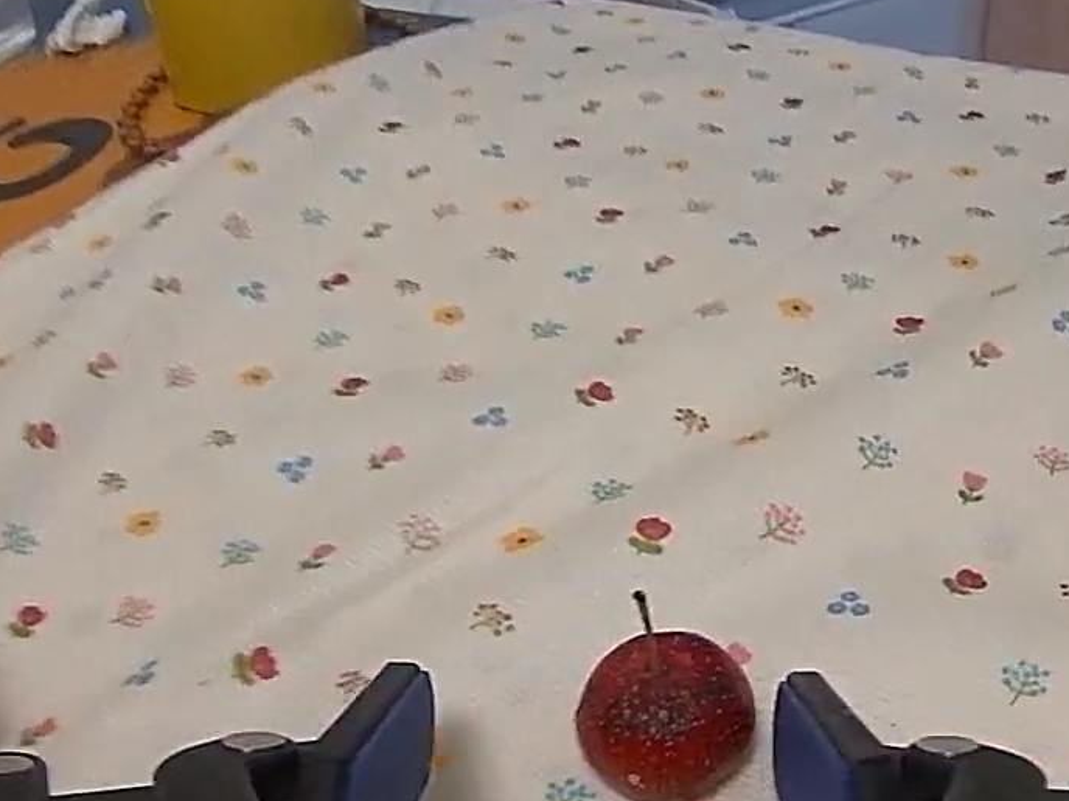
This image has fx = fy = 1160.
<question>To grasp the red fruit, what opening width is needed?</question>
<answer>2.6 centimeters</answer>
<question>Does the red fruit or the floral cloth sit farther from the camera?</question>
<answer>the floral cloth</answer>
